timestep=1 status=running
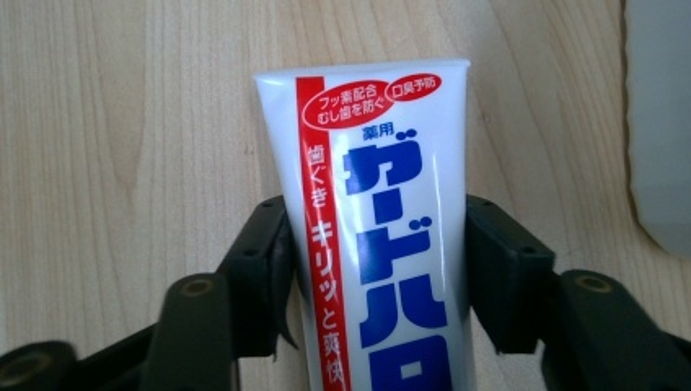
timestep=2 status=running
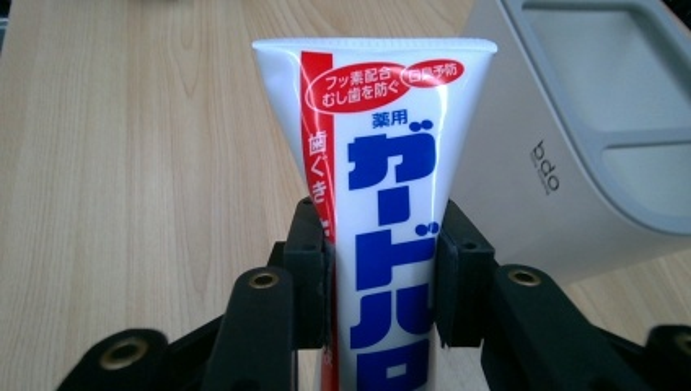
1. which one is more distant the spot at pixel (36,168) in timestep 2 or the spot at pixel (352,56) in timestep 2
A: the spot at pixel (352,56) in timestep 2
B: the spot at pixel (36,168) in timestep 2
B
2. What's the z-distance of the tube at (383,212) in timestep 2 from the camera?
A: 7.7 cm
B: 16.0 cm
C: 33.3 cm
A
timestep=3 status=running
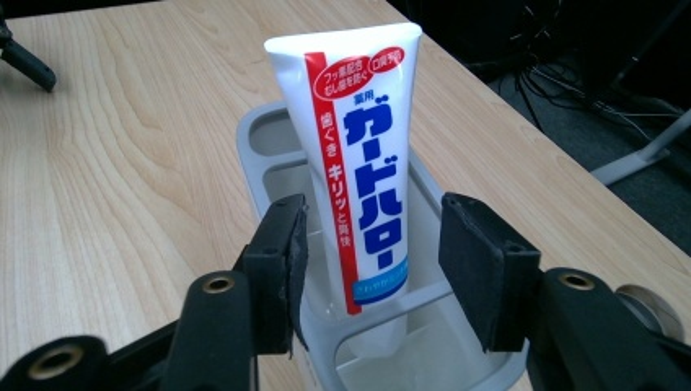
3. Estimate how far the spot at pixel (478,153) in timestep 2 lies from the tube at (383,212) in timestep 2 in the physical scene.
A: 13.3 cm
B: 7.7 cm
A
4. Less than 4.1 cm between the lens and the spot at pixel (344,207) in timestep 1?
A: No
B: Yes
A
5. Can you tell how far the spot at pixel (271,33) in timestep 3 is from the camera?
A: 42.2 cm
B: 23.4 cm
A
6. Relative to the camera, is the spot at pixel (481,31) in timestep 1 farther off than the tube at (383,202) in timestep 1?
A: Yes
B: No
A
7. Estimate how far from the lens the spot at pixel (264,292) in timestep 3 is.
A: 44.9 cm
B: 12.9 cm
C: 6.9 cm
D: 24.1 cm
C
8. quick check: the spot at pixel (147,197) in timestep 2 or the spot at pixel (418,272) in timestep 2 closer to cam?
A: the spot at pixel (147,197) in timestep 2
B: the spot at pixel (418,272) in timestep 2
B
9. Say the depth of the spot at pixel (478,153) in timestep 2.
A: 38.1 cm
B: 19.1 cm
B
